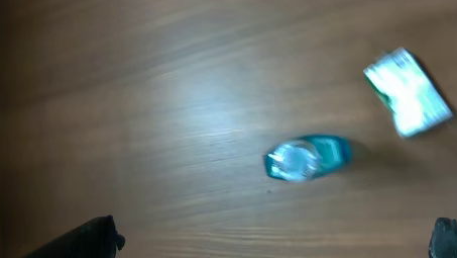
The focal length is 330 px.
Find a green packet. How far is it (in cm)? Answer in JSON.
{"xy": [403, 86], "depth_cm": 36.6}
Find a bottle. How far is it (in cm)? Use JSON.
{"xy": [307, 157], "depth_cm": 24.7}
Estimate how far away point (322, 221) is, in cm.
41.2
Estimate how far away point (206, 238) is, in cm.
45.3
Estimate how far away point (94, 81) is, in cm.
52.5
